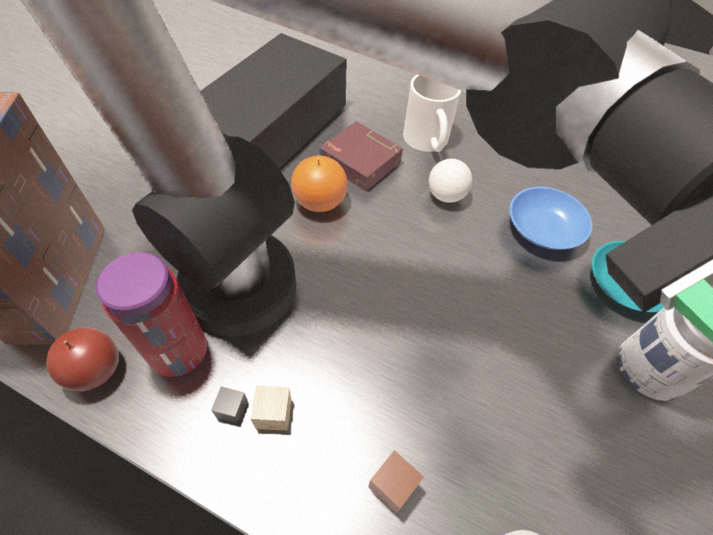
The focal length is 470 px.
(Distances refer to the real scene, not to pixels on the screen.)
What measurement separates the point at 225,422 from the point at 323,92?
1.514 ft

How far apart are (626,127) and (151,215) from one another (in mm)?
344

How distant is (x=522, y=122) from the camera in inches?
12.14

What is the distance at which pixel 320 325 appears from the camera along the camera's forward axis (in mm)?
524

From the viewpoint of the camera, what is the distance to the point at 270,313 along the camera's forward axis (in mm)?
498

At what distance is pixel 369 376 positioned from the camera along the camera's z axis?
0.49 metres

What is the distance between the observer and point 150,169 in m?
0.37

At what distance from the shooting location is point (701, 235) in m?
0.23

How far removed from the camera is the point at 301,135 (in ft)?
2.21

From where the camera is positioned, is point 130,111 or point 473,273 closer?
point 130,111

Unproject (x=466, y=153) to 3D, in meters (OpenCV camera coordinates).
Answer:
(0.163, -0.168, 0.695)

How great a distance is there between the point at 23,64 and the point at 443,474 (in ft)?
2.93

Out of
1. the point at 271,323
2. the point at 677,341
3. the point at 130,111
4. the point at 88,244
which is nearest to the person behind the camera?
the point at 130,111

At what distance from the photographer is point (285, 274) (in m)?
0.52

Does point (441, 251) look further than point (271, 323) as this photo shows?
Yes

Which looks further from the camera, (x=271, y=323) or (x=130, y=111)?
(x=271, y=323)

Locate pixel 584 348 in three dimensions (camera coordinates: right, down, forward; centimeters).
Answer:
(25.3, 9.0, 52.0)

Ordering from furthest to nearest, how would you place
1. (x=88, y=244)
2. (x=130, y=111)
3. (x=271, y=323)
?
(x=88, y=244) > (x=271, y=323) > (x=130, y=111)

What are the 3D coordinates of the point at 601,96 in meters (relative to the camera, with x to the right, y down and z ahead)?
(0.137, -0.095, 0.262)

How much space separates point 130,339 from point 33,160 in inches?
7.99

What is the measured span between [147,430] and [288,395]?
0.465ft

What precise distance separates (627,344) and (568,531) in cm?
19.8

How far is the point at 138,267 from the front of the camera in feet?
1.28
